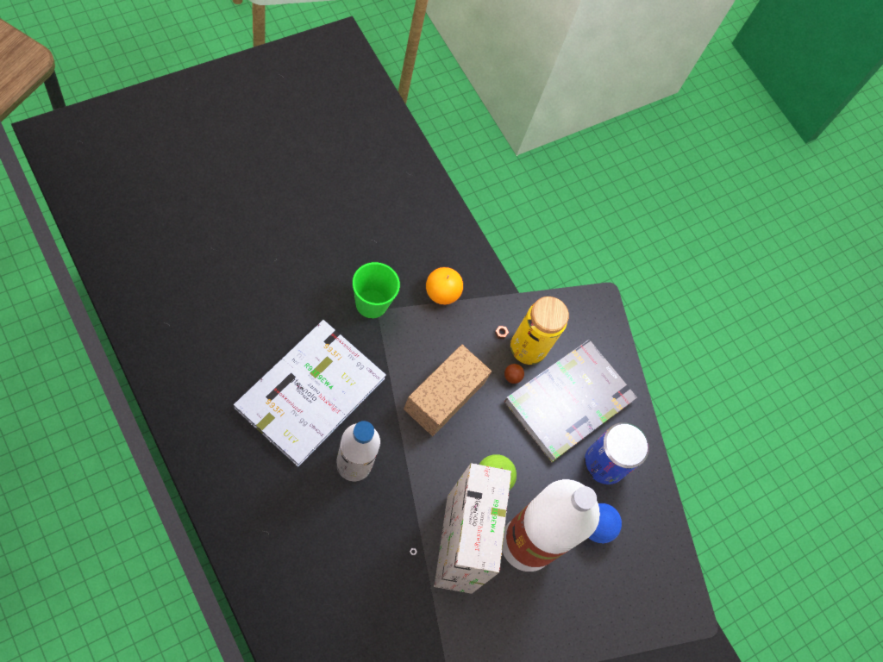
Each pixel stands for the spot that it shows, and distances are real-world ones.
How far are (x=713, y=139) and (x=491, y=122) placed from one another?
2.110 feet

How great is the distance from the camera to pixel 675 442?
7.766ft

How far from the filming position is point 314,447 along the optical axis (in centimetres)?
153.2

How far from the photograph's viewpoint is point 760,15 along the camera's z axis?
2.75 meters

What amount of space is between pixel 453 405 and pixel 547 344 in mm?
185

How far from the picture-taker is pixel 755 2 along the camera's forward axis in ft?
9.80

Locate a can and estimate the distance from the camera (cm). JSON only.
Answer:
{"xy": [616, 453], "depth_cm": 151.0}

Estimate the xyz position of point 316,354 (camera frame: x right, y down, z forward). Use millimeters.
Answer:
(-205, 39, 1593)

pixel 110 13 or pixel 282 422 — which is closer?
pixel 282 422

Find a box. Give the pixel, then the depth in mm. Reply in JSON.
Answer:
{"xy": [447, 390], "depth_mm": 1556}

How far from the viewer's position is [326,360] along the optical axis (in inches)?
62.67

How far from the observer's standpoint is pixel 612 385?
1.65m

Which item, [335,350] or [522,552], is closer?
[522,552]

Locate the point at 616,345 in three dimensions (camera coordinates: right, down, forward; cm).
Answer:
(30.8, 2.5, 170.9)

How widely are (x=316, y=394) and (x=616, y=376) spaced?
0.51 metres

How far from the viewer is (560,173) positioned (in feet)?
8.60

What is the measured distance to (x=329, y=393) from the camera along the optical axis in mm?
1571

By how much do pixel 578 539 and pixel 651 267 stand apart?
53.80 inches

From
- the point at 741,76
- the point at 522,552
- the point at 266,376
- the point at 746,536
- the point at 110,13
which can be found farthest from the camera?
the point at 741,76
